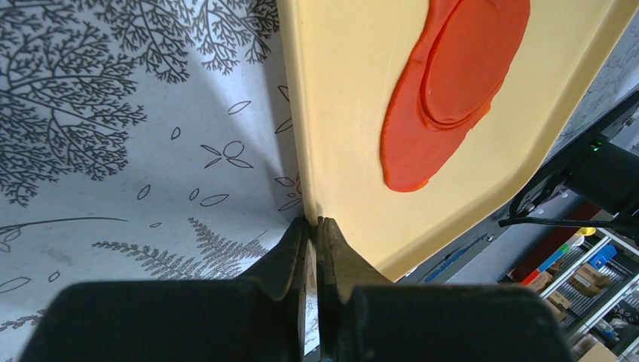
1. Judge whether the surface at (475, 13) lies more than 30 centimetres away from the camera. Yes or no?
No
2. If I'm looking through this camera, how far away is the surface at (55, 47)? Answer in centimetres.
6.5 centimetres
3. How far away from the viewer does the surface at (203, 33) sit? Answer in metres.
0.079 metres
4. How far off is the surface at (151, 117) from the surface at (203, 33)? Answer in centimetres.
2.5 centimetres
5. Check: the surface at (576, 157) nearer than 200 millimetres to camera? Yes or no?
No
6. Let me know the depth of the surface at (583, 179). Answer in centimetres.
34.9 centimetres
